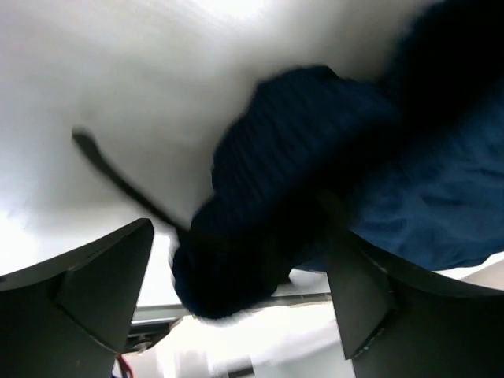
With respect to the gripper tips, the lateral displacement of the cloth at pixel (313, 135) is 3 cm to the right.
